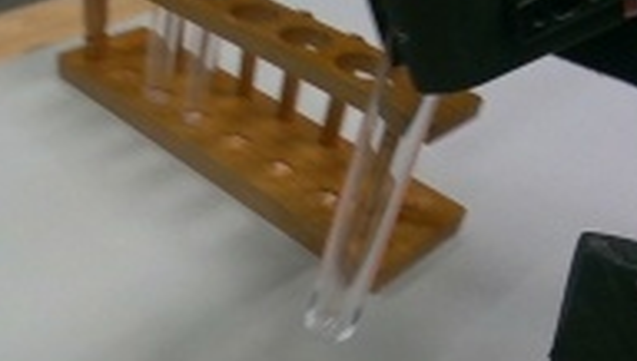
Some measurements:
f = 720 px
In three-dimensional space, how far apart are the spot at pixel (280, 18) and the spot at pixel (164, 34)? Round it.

~8 cm

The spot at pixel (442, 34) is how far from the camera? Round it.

~15 cm

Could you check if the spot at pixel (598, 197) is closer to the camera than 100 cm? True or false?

true

